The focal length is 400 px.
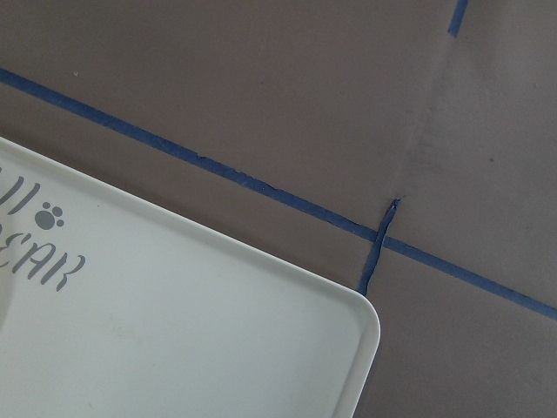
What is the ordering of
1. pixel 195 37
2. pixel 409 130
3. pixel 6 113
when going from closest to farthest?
pixel 6 113
pixel 195 37
pixel 409 130

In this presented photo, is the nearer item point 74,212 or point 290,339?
point 74,212

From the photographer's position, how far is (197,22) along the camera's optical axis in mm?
330

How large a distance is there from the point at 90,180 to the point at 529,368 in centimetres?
40.8

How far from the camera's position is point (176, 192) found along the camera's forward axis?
1.035 feet

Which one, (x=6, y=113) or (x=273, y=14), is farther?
(x=273, y=14)

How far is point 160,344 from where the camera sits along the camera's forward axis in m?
0.302

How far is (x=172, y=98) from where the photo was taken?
1.053 feet

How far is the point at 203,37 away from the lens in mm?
330

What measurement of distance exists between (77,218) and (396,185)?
258 mm

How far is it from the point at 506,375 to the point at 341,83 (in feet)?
0.982

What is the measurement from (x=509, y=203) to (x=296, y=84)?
0.226m

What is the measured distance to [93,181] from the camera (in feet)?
0.962

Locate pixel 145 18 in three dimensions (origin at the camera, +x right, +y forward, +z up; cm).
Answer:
(-10.6, 32.2, 15.3)

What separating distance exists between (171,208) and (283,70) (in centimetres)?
14.8

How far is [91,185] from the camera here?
29.7cm

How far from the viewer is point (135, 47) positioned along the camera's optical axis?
1.044 ft

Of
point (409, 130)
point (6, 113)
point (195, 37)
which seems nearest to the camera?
point (6, 113)

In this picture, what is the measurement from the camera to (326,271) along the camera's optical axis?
0.335 metres

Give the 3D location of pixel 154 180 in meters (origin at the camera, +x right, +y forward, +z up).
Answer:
(-0.096, 0.313, 0.024)

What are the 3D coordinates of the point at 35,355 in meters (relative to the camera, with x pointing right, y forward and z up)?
(-0.171, 0.283, -0.101)

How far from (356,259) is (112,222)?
196 millimetres

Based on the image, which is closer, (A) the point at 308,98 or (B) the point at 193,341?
(B) the point at 193,341
